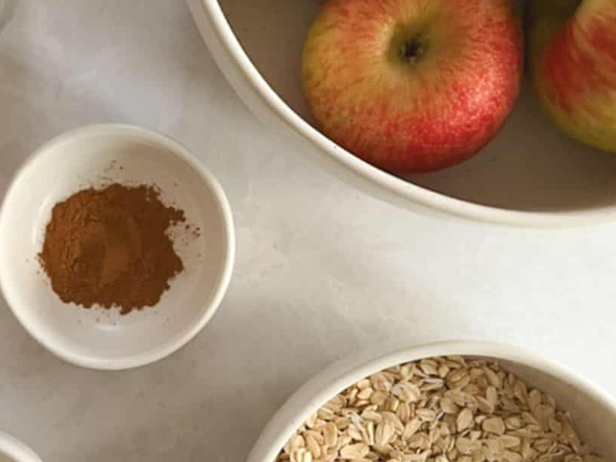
the ground cinnamon powder located at [111, 248] measured width	5.0 centimeters
depth reading for the ground cinnamon powder located at [111, 248]	55.3 centimeters
